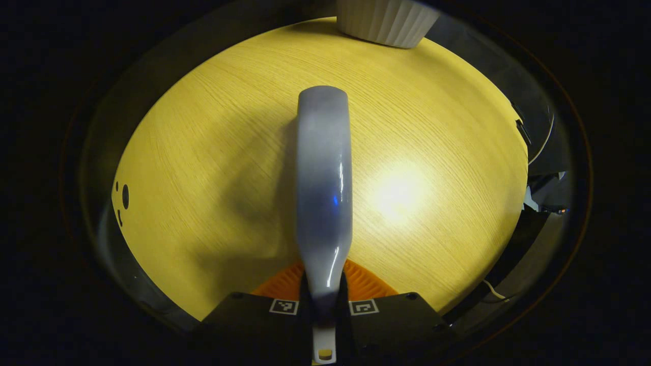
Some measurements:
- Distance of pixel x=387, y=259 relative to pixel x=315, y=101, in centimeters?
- Estimated: 16.9 centimeters.
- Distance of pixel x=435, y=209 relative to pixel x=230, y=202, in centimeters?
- Estimated: 20.8 centimeters.
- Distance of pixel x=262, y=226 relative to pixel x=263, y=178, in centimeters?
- Estimated: 5.0 centimeters.
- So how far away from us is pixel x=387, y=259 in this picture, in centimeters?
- Maybe 13.9 centimeters.
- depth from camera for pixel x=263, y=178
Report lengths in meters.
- Roughly 0.137 meters.
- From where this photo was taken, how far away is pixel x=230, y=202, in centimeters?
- About 13.6 centimeters from the camera.
